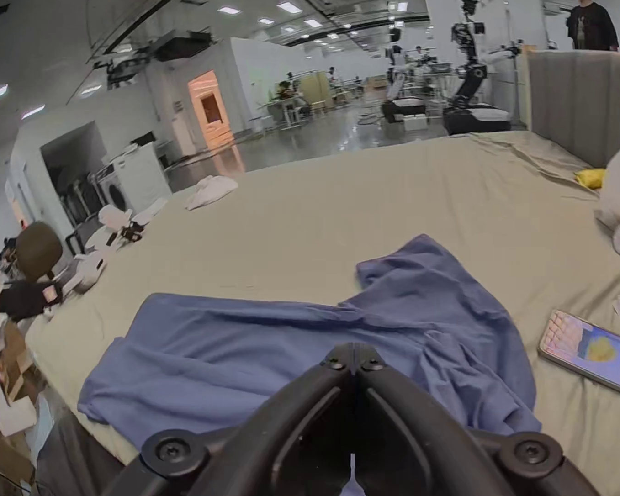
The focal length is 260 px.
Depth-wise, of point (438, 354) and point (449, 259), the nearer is point (438, 354).
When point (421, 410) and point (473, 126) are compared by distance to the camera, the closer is point (421, 410).
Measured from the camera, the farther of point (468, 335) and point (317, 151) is point (317, 151).
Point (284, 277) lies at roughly 18.2 in from the camera.
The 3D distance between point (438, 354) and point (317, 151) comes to 135.3 in.
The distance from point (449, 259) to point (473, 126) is 93.2 in.
